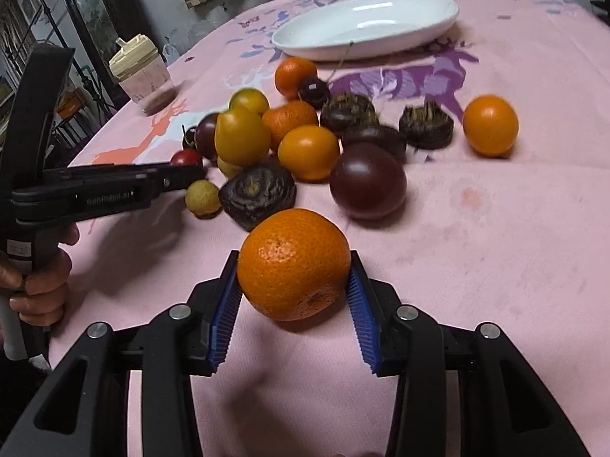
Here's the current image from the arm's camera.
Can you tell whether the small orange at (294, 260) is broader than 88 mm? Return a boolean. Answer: false
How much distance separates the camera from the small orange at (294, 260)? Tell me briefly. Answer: Its depth is about 93 mm.
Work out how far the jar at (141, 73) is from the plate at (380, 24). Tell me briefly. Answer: About 357 mm apart.
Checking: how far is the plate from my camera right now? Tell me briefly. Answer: Roughly 353 mm from the viewpoint.
